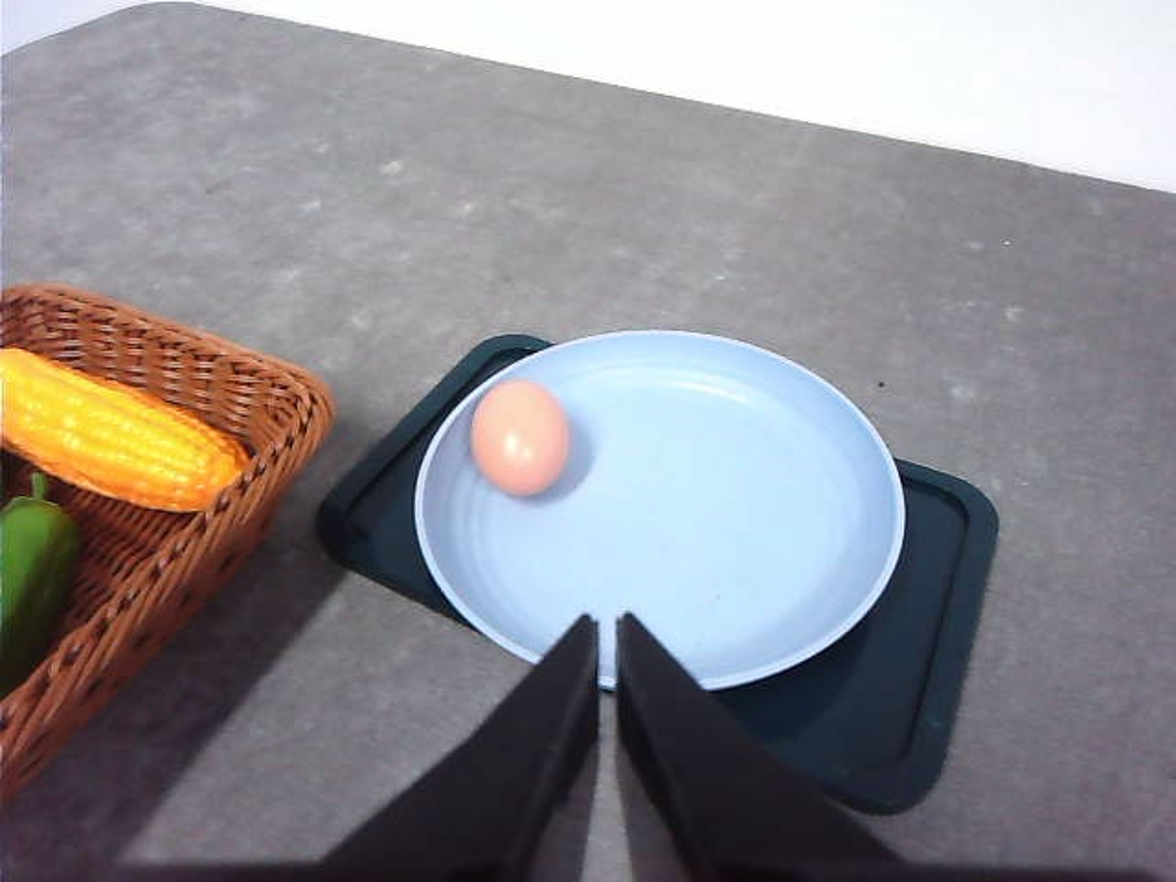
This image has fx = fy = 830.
From the camera's perspective, is 'to the right of the yellow corn cob' a wrong description of where the pinkish-tan egg at x=520, y=436 is?
Answer: No
With x increasing rightward in the image, would sorting the list [the yellow corn cob, the pinkish-tan egg at x=520, y=436] by ascending x leave it unchanged?
Answer: Yes
